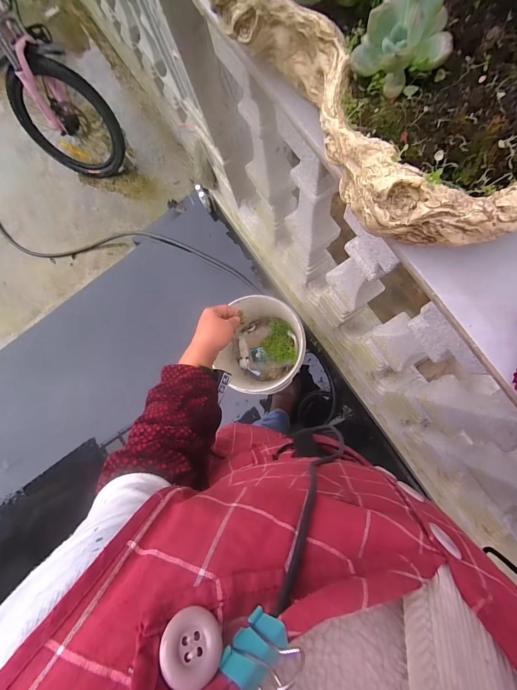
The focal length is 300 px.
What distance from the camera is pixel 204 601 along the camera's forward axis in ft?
0.421

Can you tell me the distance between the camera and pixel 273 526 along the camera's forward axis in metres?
0.163

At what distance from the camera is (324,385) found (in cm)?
128.8

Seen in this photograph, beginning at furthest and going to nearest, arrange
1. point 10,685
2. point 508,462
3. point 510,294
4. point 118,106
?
point 118,106 → point 508,462 → point 510,294 → point 10,685

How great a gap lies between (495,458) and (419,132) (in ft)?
2.837

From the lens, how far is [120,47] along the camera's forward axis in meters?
1.560

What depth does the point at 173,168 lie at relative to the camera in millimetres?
1570

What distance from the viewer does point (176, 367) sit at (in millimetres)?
438

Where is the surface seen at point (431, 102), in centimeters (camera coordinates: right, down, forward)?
(13.1, -18.3, 22.9)

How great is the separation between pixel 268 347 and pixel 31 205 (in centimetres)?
149.2

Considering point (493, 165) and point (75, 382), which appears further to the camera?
point (75, 382)

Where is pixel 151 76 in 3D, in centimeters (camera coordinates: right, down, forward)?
(-51.5, -129.2, 146.0)

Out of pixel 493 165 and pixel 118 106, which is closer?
pixel 493 165

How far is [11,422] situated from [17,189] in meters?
1.223

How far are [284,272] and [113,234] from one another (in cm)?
97.8

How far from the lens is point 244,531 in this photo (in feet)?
0.510

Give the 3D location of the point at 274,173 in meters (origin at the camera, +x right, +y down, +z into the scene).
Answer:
(0.042, -0.456, 0.807)

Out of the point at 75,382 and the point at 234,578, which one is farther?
the point at 75,382

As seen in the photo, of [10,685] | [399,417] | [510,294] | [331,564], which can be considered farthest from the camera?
[399,417]

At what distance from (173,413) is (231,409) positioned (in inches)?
38.22

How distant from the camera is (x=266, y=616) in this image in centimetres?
13.0

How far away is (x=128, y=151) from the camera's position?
157.4 cm

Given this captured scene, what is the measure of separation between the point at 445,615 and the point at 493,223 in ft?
0.816
